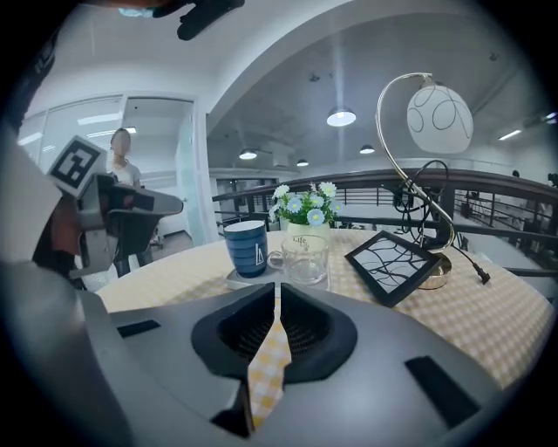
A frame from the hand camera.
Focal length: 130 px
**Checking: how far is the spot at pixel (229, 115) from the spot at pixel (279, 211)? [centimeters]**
About 374.5 centimeters.

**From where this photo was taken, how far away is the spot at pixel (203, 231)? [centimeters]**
About 155.6 centimeters.

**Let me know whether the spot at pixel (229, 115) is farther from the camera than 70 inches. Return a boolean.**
True

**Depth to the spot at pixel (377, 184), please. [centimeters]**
About 49.7 centimeters.

